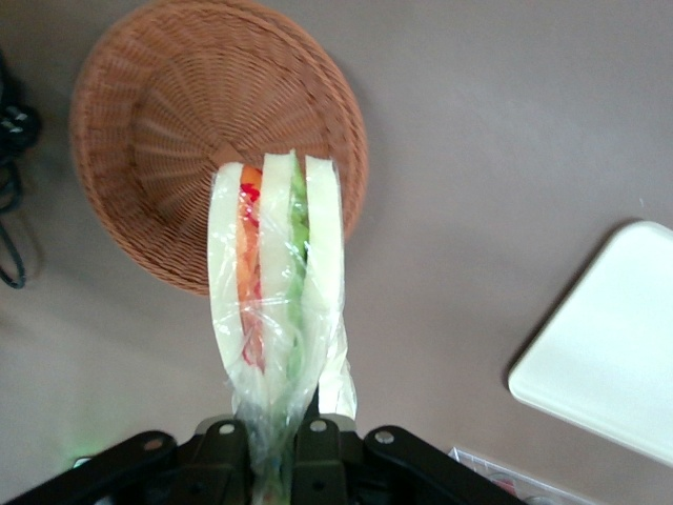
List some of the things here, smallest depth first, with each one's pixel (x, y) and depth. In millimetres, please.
brown wicker basket: [175, 92], 416 mm
white plastic tray: [603, 363], 517 mm

